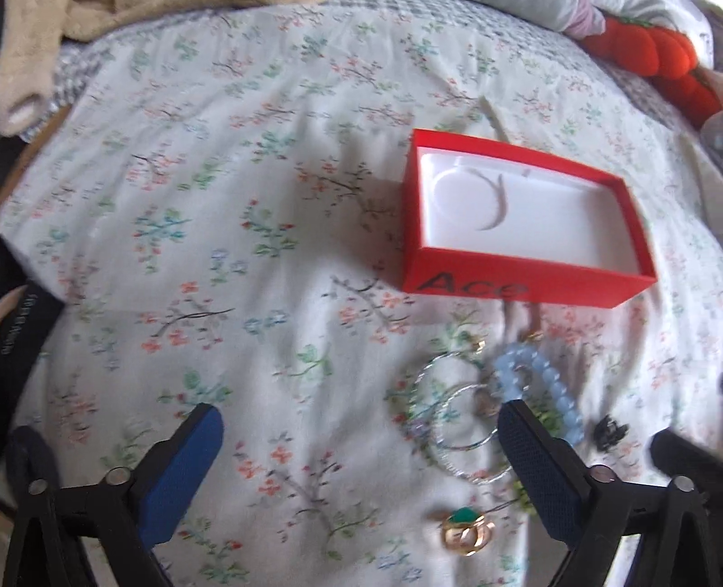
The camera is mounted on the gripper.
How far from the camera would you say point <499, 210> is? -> Around 20.0cm.
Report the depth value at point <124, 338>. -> Estimated at 17.5cm.
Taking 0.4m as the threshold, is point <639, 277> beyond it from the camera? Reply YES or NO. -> NO
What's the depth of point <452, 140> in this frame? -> I'd estimate 19.5cm.
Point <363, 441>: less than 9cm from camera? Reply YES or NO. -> NO
